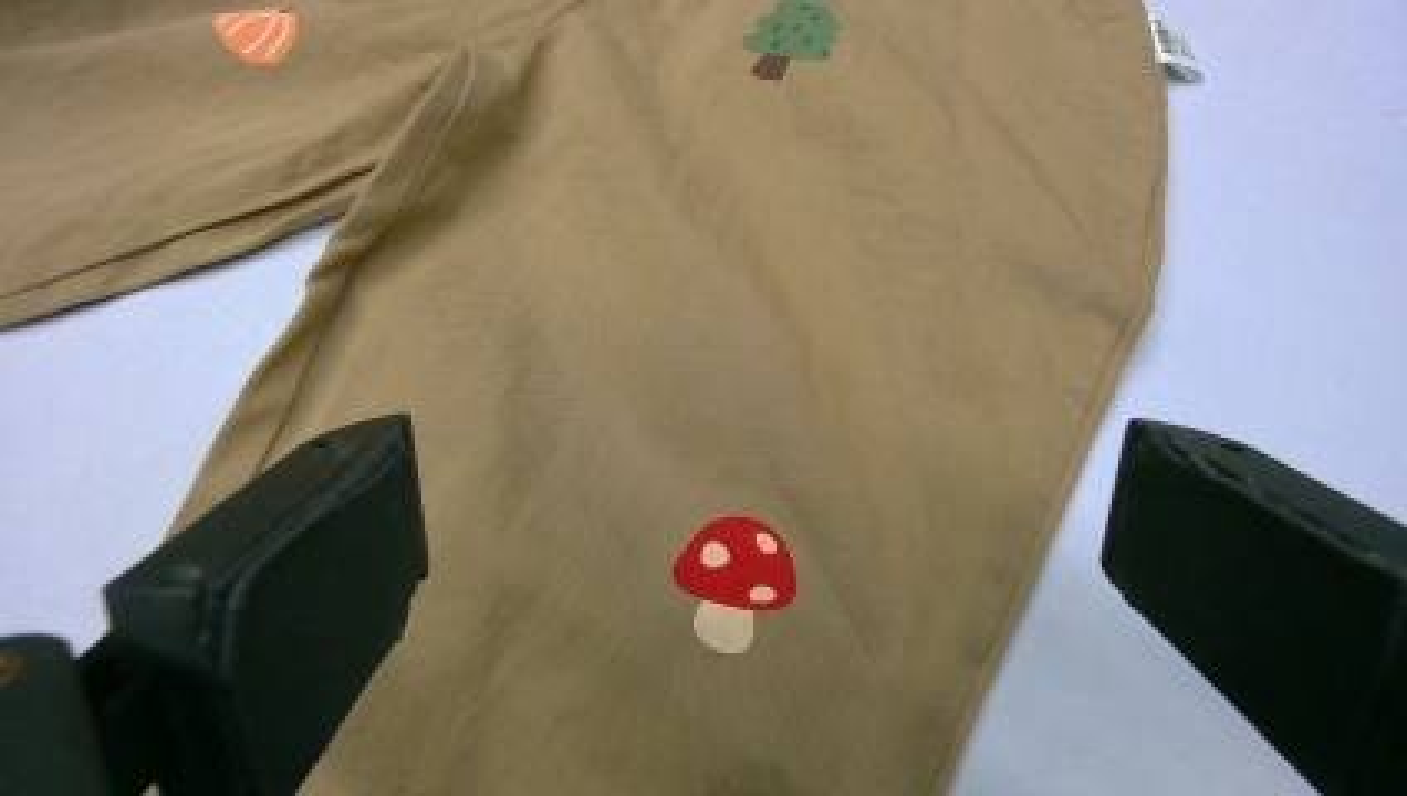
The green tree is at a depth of 22.6 cm.
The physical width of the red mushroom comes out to 2.4 cm.
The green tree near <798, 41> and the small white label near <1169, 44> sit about 12.1 cm from each other.
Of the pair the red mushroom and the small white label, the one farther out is the small white label.
